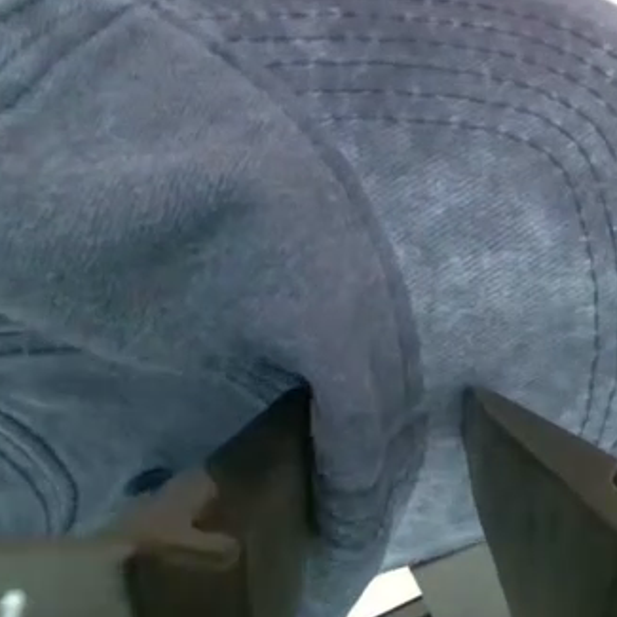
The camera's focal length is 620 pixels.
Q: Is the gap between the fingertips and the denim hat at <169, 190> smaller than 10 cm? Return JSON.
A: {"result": true}
